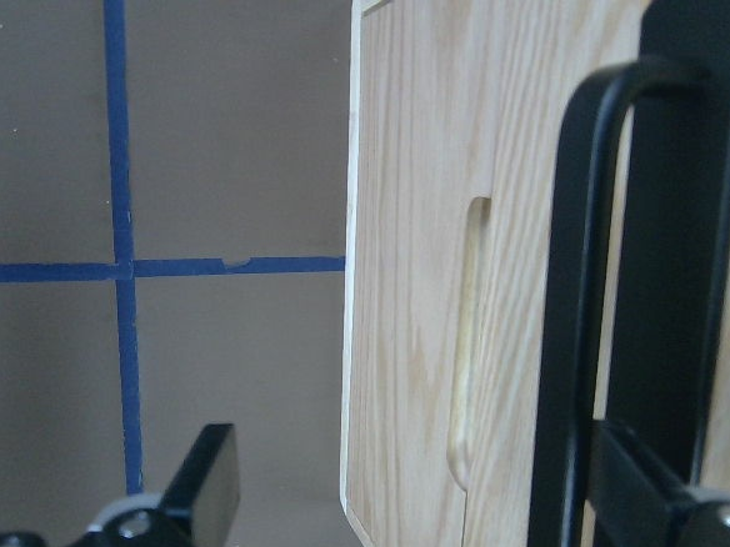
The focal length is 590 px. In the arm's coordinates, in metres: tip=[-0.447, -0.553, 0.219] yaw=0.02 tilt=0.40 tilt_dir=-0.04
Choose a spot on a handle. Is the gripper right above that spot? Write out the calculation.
Handle: at (601, 100)
Where the gripper would land: (253, 286)
Gap right in the image ≈ 0.032 m
Gap up in the image ≈ 0.086 m
Image right, in the arm's axes = (cos(yaw), sin(yaw)) = (cos(0.02), sin(0.02)) = (1.000, 0.020)
Image up, in the arm's axes = (-sin(yaw), cos(yaw)) = (-0.020, 1.000)
Move = gap right · image right + gap up · image up = 0.032 · (1.000, 0.020) + 0.086 · (-0.020, 1.000) = (0.030, 0.087) m
New position = tip + move = (-0.447, -0.553) + (0.030, 0.087) = (-0.417, -0.466) m
Length of the move = √(0.030² + 0.087²) = 0.092 m
Lined up (within 0.02 m)? 0.092 ≥ 0.02, so no
